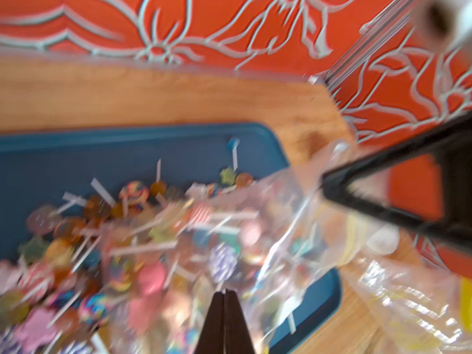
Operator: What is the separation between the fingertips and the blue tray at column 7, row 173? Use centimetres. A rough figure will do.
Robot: Around 22 cm
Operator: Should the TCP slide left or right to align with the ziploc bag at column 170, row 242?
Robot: Left
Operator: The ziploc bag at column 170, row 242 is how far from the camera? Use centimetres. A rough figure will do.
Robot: Around 18 cm
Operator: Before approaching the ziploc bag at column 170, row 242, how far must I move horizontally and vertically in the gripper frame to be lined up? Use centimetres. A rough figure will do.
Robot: 4 cm left, 4 cm down
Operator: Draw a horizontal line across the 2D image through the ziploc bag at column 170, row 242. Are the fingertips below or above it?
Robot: Below
